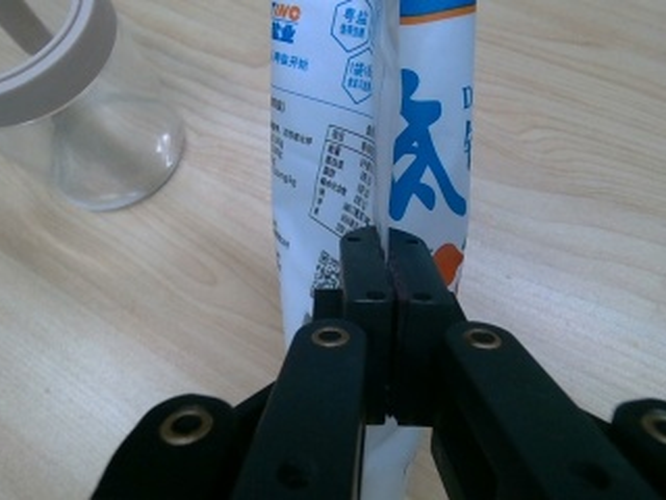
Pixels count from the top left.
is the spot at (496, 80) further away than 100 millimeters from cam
Yes

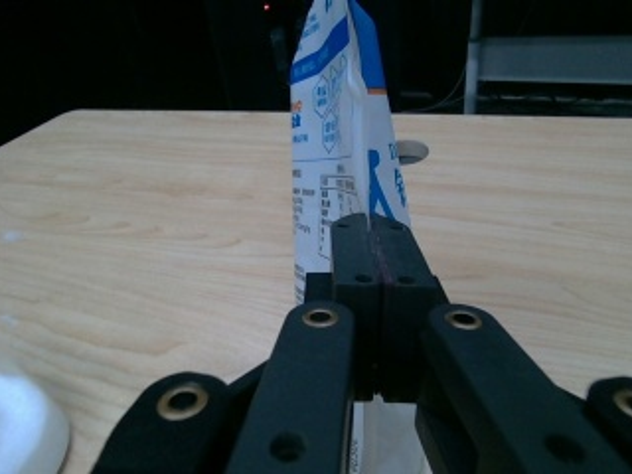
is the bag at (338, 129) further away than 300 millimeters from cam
No

